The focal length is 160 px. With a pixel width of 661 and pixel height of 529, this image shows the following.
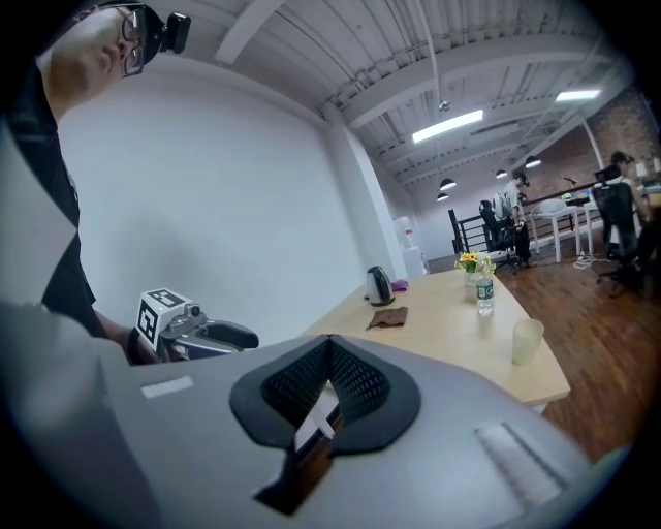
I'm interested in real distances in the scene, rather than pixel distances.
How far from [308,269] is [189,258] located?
667mm

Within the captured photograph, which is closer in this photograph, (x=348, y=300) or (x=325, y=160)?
(x=348, y=300)

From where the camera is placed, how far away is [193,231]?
0.54 metres

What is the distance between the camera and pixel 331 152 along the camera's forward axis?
1633 millimetres

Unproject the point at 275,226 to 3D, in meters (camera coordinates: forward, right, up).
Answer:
(0.885, -0.336, 0.198)

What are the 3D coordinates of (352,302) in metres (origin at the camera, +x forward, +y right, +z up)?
(1.084, 0.150, -0.301)

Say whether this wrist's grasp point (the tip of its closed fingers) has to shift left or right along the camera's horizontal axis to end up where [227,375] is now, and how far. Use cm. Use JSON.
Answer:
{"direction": "left", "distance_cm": 3.4}

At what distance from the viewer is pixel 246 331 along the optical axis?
0.726ft

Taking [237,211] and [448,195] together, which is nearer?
[237,211]

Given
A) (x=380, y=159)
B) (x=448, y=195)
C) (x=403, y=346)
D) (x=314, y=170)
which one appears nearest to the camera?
(x=403, y=346)

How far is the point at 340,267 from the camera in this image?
128.9 cm

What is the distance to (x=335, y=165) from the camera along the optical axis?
1.64 m

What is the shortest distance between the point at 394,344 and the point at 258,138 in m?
1.45

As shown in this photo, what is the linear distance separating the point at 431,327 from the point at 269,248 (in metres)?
0.86

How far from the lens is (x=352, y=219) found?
1642mm

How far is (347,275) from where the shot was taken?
1.34m

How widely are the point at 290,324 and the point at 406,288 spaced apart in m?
0.75

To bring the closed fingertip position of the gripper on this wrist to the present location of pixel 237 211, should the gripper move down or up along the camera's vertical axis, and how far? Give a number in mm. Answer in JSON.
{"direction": "up", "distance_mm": 306}

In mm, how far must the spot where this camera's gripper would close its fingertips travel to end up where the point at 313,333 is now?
762

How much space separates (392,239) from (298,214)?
119.2cm

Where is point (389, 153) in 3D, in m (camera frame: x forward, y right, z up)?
(3.070, 1.345, 2.469)

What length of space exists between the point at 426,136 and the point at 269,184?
2.42 meters

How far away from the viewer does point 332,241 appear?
50.31 inches

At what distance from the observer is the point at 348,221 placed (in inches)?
61.42

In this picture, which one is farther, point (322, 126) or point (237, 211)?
point (322, 126)

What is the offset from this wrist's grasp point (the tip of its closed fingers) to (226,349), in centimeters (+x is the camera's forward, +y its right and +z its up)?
(5.2, -12.5, -6.0)

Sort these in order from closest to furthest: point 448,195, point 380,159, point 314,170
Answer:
point 314,170
point 380,159
point 448,195
